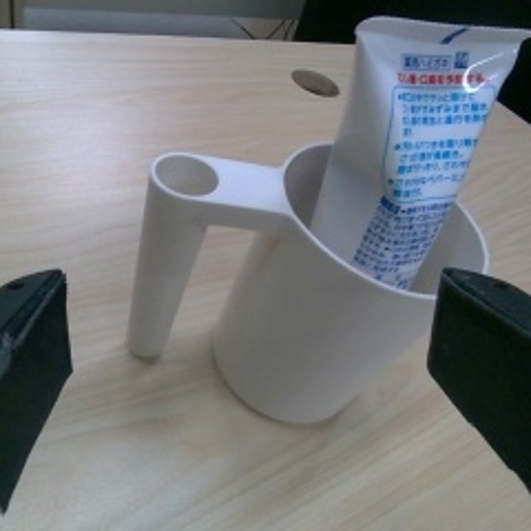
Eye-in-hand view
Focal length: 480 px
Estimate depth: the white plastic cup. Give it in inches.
6.5 in
